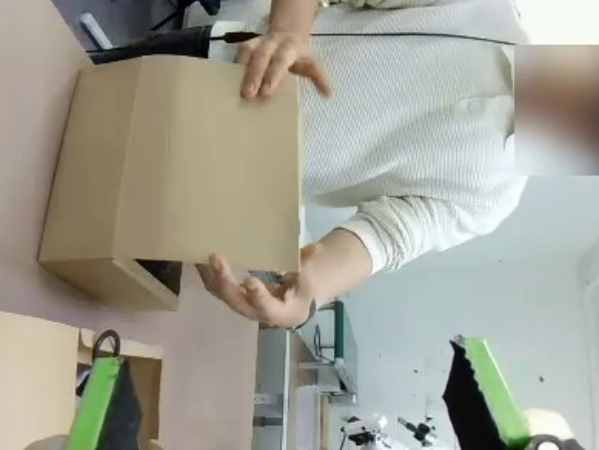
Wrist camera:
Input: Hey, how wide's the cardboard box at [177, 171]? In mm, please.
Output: 262
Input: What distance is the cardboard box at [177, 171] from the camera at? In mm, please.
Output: 565
